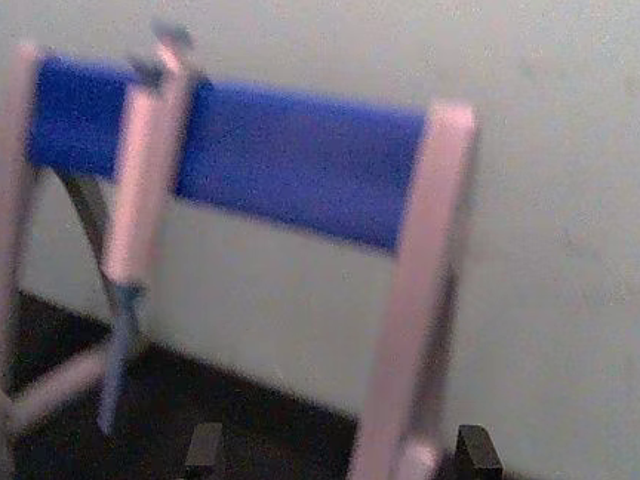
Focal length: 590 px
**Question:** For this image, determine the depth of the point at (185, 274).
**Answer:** 51.5 cm.

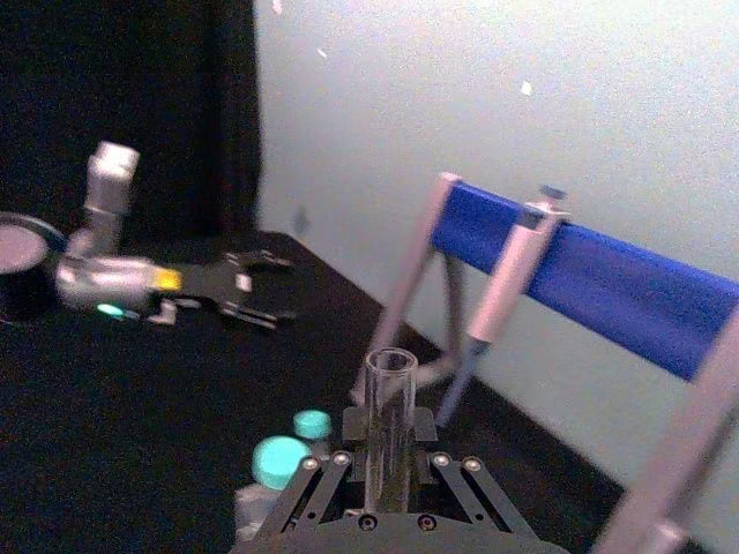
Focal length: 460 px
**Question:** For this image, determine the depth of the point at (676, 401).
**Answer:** 42.0 cm.

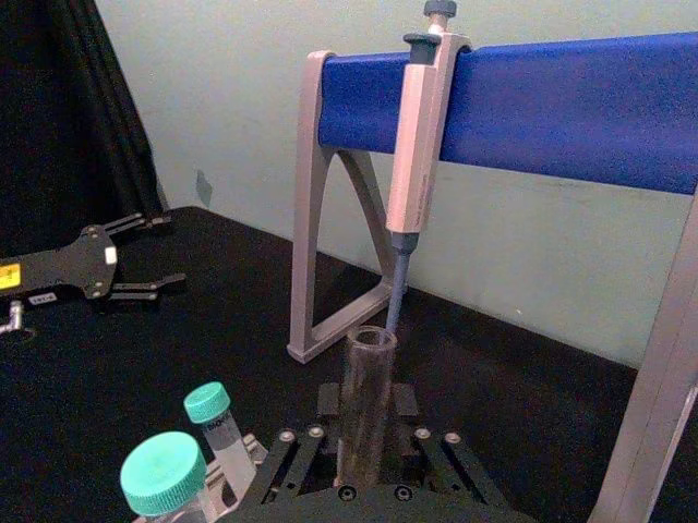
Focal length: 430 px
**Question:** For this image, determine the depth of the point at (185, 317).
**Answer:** 51.2 cm.

